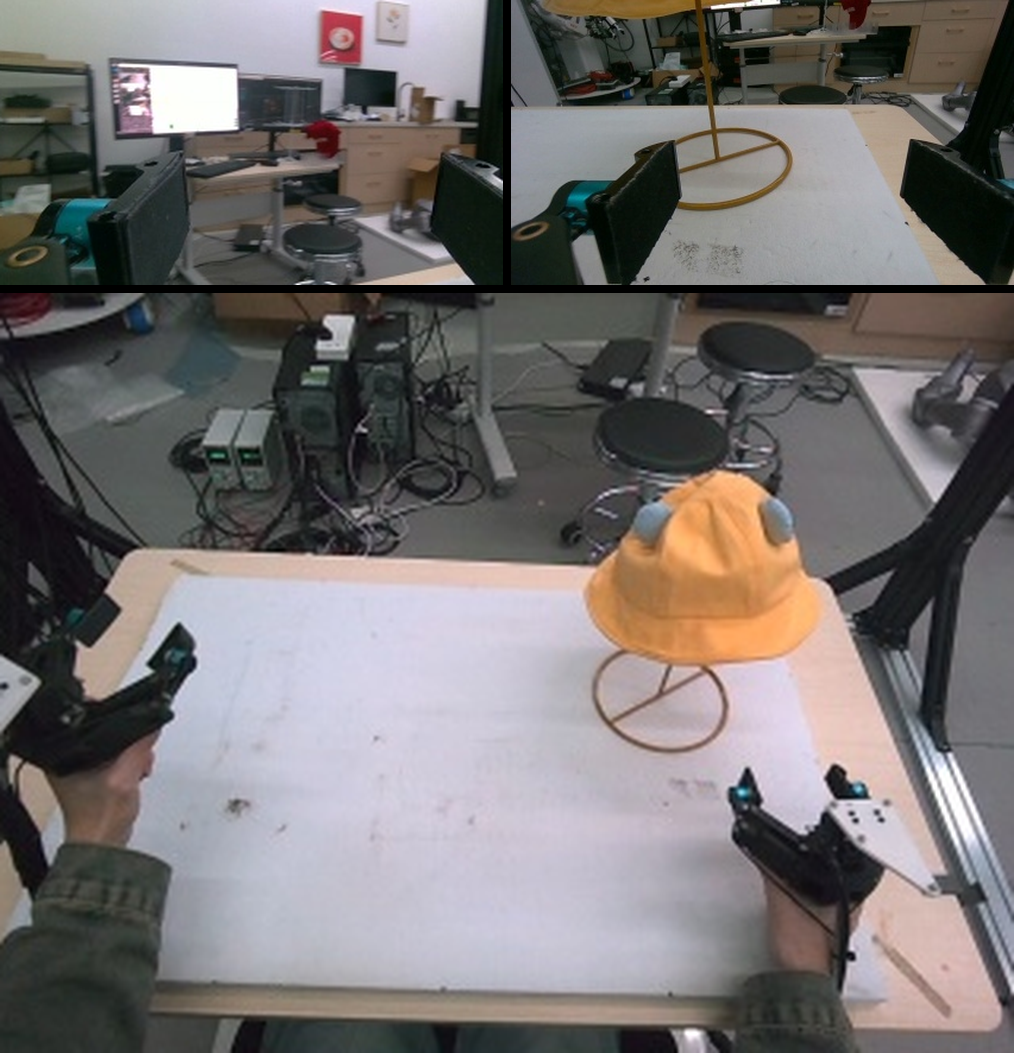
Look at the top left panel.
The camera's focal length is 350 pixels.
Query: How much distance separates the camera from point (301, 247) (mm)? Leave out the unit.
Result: 1261
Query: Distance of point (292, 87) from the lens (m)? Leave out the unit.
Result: 1.940
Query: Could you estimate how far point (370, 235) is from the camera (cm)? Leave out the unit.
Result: 258.2
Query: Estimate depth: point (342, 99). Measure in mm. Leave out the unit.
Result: 3549
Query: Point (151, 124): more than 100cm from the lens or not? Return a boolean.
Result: true
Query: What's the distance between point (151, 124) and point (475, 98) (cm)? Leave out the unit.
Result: 406.0
